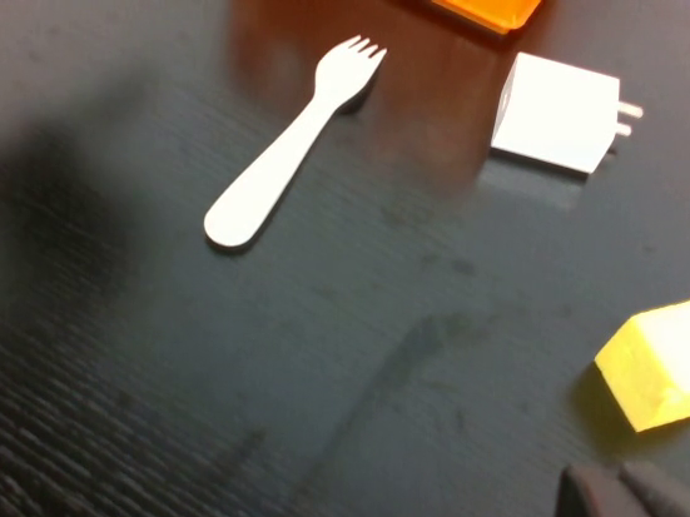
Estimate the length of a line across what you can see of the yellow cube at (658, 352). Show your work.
Real size ≈ 4.9 cm
Edge pixels: (646, 310), (678, 421)
Apparent size = sqrt((678 - 646)^2 + (421 - 310)^2) = 116 px
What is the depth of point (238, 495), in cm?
27.8
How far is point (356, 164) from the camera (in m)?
0.373
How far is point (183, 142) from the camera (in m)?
0.365
